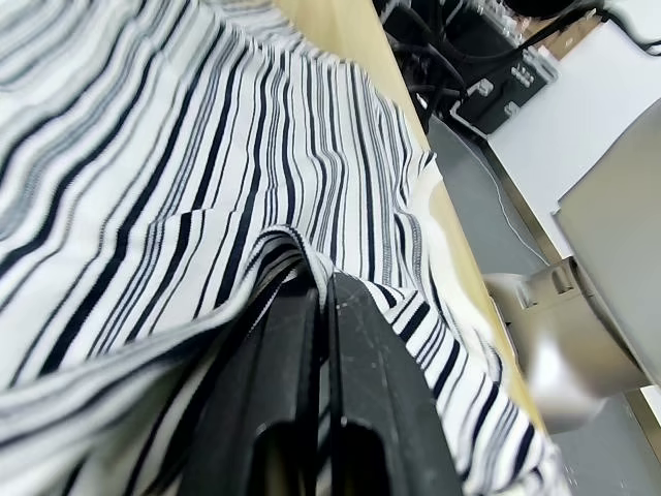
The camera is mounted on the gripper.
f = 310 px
Next: pixel (x=179, y=412) or the striped cloth @ (x=259, y=259), which is closer to the camera?

Pixel (x=179, y=412)

How far from the camera would you say pixel (x=580, y=368) is?

Around 19 centimetres

Can you tell how much farther the camera is from pixel (x=632, y=361) than from pixel (x=156, y=397)?

Around 10 centimetres

